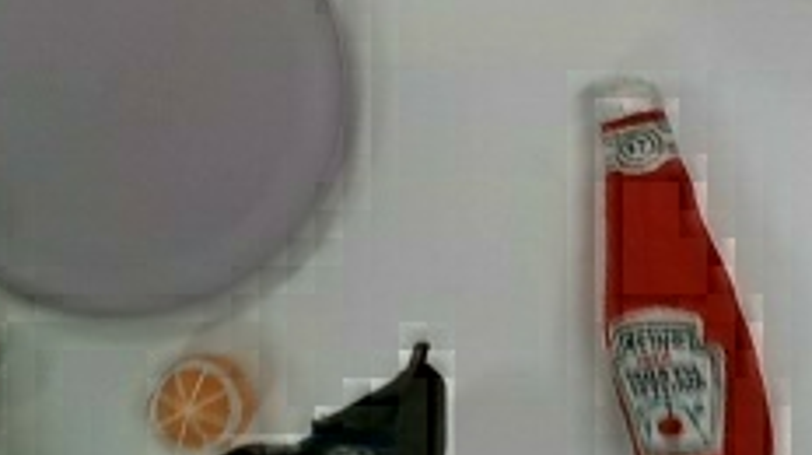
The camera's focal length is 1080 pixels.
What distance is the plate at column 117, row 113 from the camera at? 544 mm
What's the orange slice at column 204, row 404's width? 51 mm
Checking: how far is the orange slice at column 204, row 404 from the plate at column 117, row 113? 153 mm
